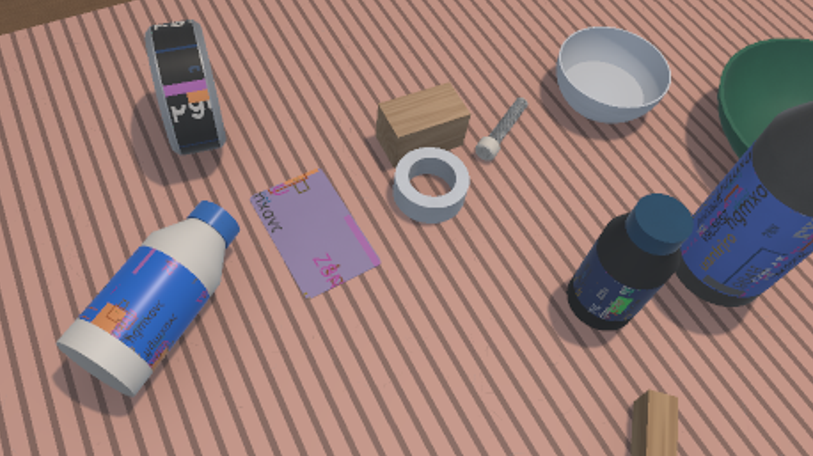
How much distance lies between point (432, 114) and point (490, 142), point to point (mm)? 48
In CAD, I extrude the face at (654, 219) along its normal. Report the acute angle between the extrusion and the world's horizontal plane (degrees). 90
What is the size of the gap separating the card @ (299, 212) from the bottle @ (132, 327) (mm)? 24
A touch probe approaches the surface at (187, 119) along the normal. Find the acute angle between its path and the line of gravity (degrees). 70
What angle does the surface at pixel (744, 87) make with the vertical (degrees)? 45
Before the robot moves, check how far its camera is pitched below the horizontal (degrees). 58
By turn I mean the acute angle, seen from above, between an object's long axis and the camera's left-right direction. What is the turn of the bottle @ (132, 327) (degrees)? 63
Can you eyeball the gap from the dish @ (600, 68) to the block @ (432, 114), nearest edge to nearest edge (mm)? 82
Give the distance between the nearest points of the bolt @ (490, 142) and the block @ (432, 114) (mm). 10
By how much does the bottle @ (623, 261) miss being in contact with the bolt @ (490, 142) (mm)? 98
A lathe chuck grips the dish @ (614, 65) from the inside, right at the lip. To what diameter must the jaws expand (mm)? 80
